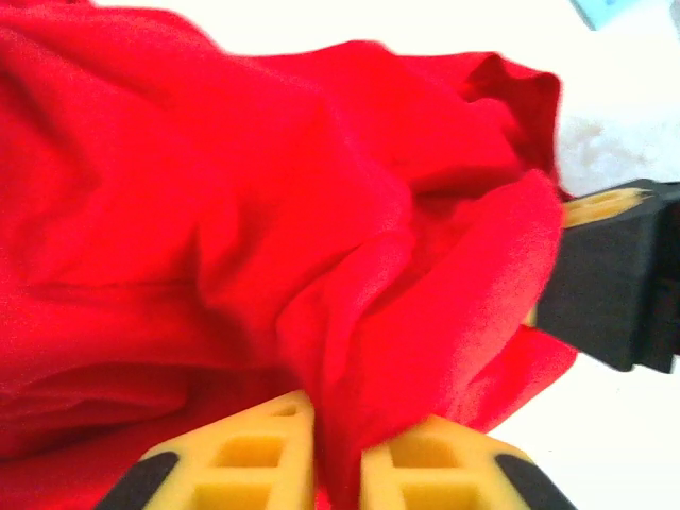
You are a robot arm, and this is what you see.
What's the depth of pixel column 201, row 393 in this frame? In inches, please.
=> 5.4
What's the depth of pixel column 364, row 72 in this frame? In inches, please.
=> 8.3
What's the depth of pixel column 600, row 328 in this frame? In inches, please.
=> 5.8
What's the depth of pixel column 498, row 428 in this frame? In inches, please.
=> 8.5
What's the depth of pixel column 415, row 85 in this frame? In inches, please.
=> 8.1
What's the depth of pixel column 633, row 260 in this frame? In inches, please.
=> 5.2
